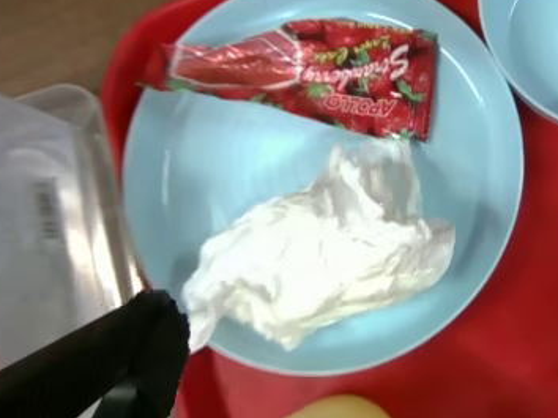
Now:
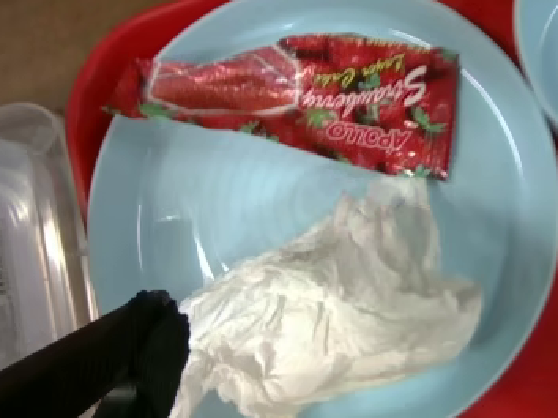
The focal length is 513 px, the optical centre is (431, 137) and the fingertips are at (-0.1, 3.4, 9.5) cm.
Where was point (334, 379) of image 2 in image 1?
[333, 301]
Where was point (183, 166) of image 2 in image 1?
[203, 131]
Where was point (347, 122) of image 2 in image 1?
[342, 94]
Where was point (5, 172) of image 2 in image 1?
[52, 143]
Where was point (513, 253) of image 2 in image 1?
[484, 201]
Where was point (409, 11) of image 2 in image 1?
out of view
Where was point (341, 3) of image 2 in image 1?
out of view
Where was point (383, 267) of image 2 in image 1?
[369, 201]
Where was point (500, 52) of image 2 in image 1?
[472, 32]
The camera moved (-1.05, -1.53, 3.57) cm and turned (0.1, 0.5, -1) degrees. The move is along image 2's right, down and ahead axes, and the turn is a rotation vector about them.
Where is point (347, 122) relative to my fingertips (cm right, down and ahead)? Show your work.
Same point in image 1: (342, 94)
Lens distortion: small
With the camera's turn undone = (342, 94) rotated by (-0.1, -0.5, 1) degrees = (338, 93)
Disparity in y = 93 - 122 = -29 px
Pixels from centre = 93 - 137 = -44 px
Depth = (focal length · move down - pixels from centre · move ahead) / disparity = (513 · (-1.53) - (-44) · 3.57) / (-29) = (-784.89 - (-157.08)) / (-29) = -627.81 / (-29) = 21.6 cm
Right of the camera = (x - centre x) · depth / focal length = (347 - 431) · 21.6 / 513 = -3.5 cm
Down from the camera = (y - centre y) · depth / focal length = (122 - 137) · 21.6 / 513 = -0.6 cm
Offset = (right, down, depth) - fingertips = (-3.5, -0.6, 21.6) - (-0.1, 3.4, 9.5) = (-3.4, -4.0, 12.1) cm
Between the fingers? no
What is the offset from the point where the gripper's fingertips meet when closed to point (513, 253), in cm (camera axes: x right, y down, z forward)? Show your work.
Same point in image 1: (484, 201)
Lens distortion: small
With the camera's turn undone = (484, 201) rotated by (-0.1, -0.5, 1) degrees = (478, 203)
Disparity in y = 203 - 253 = -50 px
Pixels from centre = 203 - 137 = 66 px
Depth = (focal length · move down - pixels from centre · move ahead) / disparity = (513 · (-1.53) - 66 · 3.57) / (-50) = (-784.89 - 235.62) / (-50) = -1020.51 / (-50) = 20.4 cm
Right of the camera = (x - centre x) · depth / focal length = (513 - 431) · 20.4 / 513 = 3.3 cm
Down from the camera = (y - centre y) · depth / focal length = (253 - 137) · 20.4 / 513 = 4.6 cm
Offset = (right, down, depth) - fingertips = (3.3, 4.6, 20.4) - (-0.1, 3.4, 9.5) = (3.4, 1.2, 10.9) cm
Between the fingers? no
